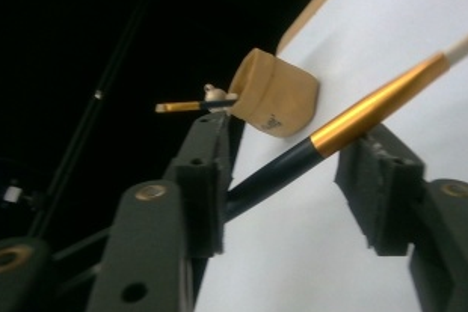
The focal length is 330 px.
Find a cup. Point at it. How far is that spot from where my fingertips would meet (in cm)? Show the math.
Where the fingertips would meet: pixel (288, 168), depth ≈ 11.2 cm
Cup: pixel (275, 100), depth ≈ 31.9 cm
Ahead = object depth - fingertip depth = 31.9 - 11.2 = 20.7 cm
Right of the fingertips ≈ 0.4 cm
Down from the fingertips ≈ -5.4 cm
Total distance = √(ahead² + right² + down²) = √(20.7² + 0.4² + (-5.4)²) = 21.4 cm
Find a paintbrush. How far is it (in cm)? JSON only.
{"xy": [382, 95], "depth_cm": 9.2}
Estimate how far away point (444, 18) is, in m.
0.206
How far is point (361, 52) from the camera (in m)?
0.289
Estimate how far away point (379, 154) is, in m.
0.081
